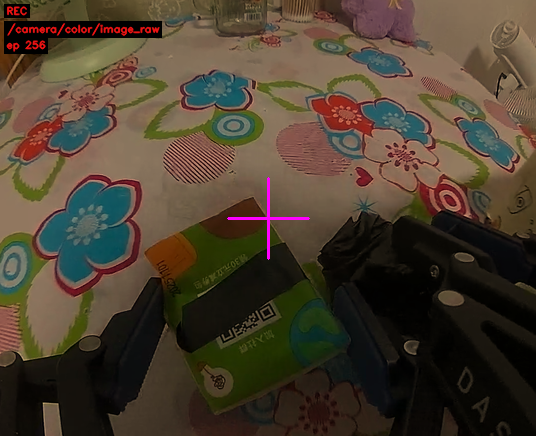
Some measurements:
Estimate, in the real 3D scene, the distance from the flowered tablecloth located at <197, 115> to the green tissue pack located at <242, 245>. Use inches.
approx. 6.9 in
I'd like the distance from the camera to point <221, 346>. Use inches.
approx. 3.8 in
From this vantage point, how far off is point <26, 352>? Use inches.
approx. 4.9 in
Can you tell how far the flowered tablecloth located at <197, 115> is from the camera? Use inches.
approx. 9.9 in
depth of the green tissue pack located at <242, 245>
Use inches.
approx. 4.6 in
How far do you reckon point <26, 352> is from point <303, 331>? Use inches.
approx. 6.3 in
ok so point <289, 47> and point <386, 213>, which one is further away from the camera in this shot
point <289, 47>
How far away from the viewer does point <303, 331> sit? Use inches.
approx. 3.8 in
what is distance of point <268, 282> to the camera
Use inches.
approx. 4.2 in
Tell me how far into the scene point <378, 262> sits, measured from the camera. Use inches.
approx. 4.9 in
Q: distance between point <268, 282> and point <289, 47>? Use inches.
approx. 13.4 in
